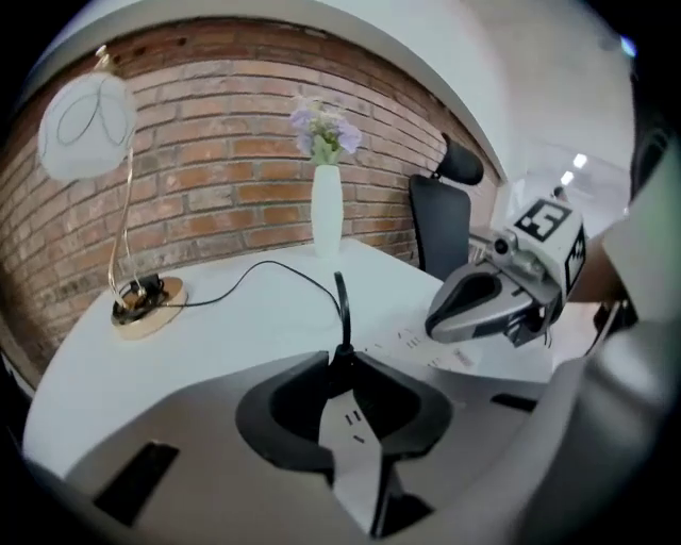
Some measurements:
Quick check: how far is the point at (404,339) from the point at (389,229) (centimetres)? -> around 61.0 cm
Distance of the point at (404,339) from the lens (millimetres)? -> around 151 mm
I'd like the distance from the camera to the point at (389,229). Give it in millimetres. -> around 680 mm
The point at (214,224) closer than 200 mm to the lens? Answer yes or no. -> no
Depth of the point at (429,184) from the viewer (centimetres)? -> around 55.4 cm
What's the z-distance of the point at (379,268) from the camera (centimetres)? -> around 35.9 cm
